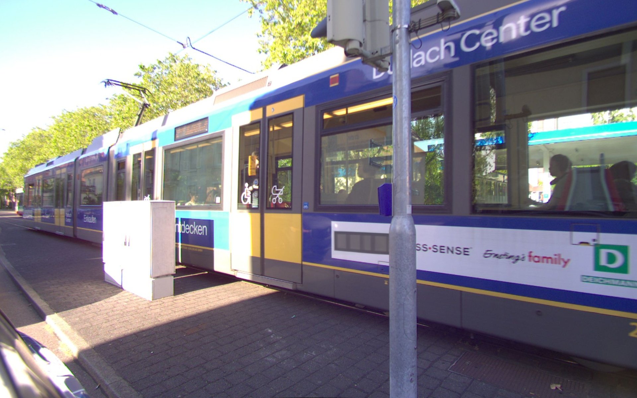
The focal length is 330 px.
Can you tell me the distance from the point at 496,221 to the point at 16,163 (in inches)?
3135

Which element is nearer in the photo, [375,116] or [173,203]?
[375,116]

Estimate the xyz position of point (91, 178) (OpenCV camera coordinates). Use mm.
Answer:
(-6493, -539, 9674)

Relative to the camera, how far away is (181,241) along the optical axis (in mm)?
5830

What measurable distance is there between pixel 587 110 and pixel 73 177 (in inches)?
542

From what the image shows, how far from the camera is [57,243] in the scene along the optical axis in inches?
472

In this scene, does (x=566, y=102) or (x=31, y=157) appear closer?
(x=566, y=102)

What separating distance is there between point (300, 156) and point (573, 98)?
11.5 feet

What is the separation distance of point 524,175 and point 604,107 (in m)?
2.64

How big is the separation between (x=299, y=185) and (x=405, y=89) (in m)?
2.46

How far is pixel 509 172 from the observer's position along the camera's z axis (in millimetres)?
2683

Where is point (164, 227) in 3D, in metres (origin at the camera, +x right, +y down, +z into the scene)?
(-2.15, 0.42, 4.78)

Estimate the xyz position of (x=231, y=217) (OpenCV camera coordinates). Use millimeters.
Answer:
(-1276, 289, 5110)

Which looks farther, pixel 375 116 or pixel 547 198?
pixel 375 116

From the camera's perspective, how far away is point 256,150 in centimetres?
833

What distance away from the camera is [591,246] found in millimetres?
2281

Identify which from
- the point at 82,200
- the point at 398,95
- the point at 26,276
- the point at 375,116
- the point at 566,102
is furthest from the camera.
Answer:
the point at 82,200

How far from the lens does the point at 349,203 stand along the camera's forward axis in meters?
3.56

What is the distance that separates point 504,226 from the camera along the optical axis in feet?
8.64

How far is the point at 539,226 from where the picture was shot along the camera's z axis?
98.1 inches

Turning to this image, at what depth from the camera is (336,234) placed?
12.1ft

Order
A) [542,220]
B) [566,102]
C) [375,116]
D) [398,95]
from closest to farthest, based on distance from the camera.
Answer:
[398,95], [542,220], [375,116], [566,102]

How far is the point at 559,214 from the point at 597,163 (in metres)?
2.45
